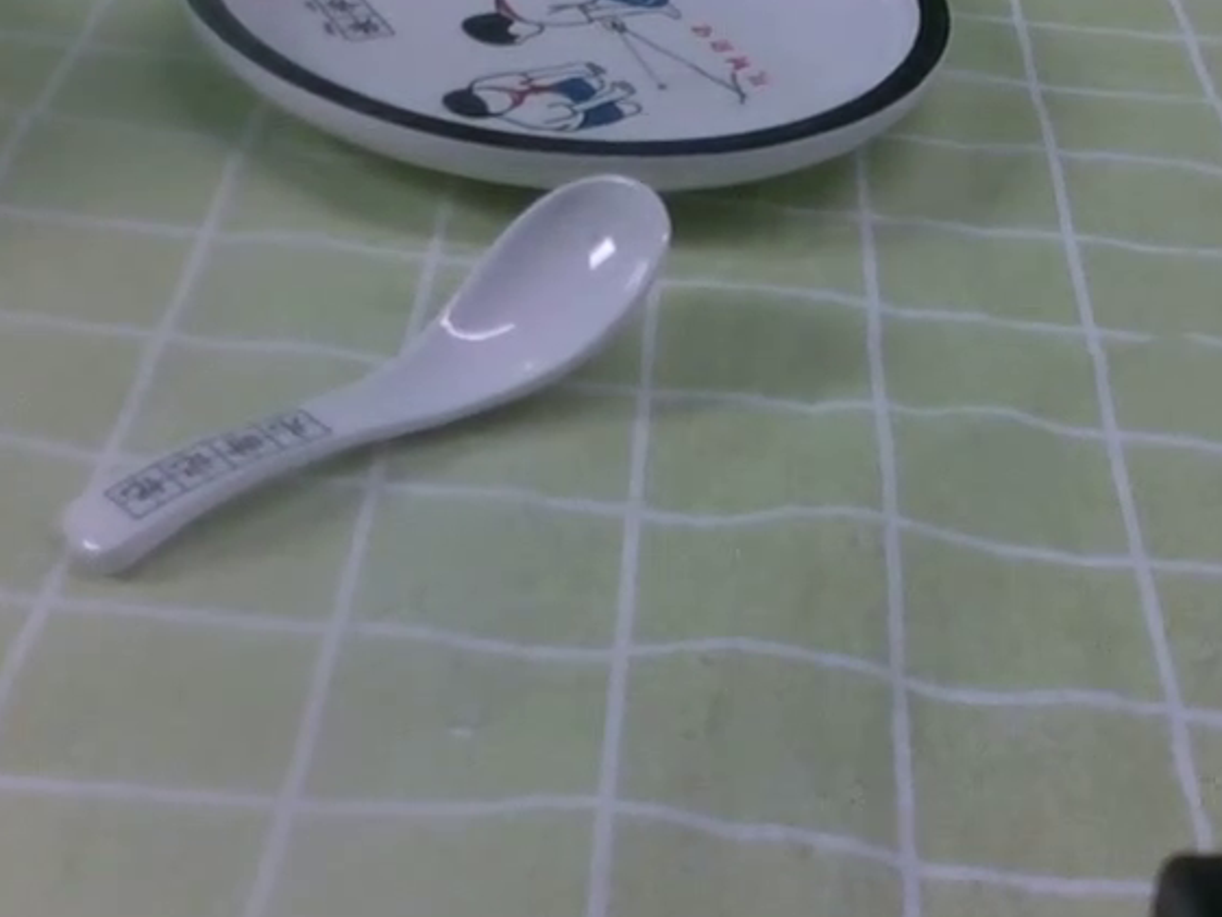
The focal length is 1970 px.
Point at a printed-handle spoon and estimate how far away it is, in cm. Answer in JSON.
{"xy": [395, 380], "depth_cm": 37.7}
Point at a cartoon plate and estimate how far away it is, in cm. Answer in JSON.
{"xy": [569, 1], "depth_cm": 51.3}
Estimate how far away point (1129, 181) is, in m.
0.487
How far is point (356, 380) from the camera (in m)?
0.386
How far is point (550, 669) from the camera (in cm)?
32.9
